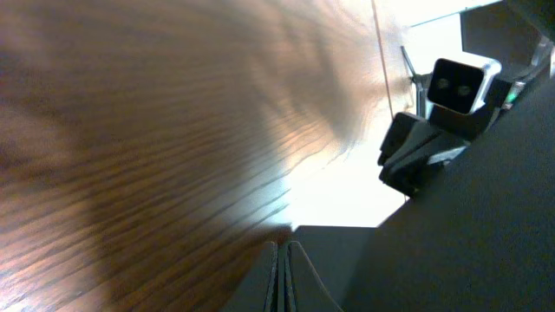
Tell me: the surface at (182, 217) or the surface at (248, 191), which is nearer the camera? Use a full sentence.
Between the surface at (182, 217) and the surface at (248, 191), the lens is nearest to the surface at (182, 217).

